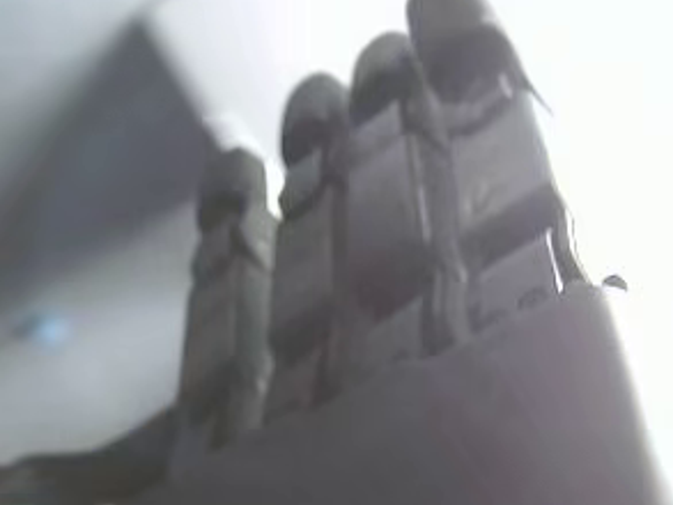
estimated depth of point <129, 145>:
0.347 m
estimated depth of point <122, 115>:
0.321 m
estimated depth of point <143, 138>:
0.347 m
